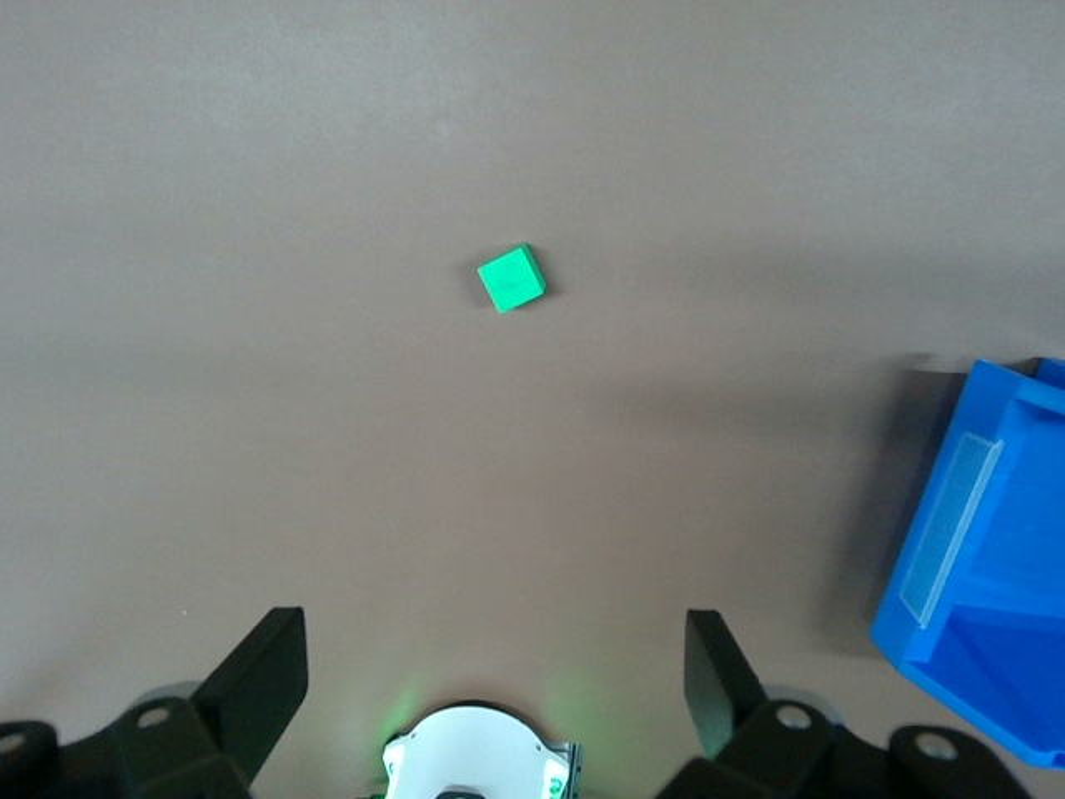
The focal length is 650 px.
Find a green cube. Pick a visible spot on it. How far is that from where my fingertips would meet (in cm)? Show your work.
Where the fingertips would meet: pixel (496, 650), depth ≈ 16.4 cm
Green cube: pixel (511, 278), depth ≈ 44.5 cm
Ahead = object depth − fingertip depth = 44.5 − 16.4 = 28.1 cm
Right of the fingertips ≈ -0.7 cm
Down from the fingertips ≈ -15.0 cm
Distance = √(ahead² + right² + down²) = √(28.1² + (-0.7)² + (-15.0)²) = 31.9 cm
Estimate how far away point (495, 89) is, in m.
0.421
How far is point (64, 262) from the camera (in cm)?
49.0
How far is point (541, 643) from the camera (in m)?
0.568
